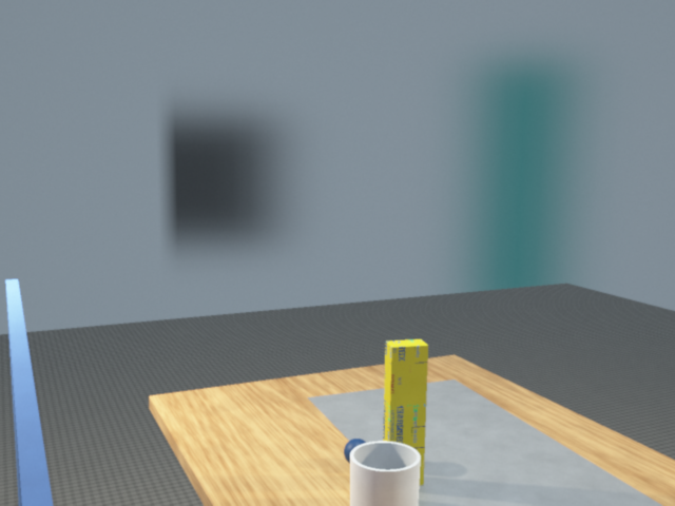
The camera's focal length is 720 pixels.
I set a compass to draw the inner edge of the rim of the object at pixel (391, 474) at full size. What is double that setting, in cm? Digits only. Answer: 9
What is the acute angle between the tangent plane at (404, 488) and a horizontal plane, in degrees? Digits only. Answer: 89
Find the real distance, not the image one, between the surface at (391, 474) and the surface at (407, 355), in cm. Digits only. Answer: 18
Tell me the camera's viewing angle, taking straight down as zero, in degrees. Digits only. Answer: 81
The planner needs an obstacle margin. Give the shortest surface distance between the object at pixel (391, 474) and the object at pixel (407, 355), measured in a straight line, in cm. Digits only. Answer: 2
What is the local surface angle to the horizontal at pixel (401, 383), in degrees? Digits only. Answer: 90
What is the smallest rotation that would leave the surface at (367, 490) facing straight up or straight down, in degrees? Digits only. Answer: 89
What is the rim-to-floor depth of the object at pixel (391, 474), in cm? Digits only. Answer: 8
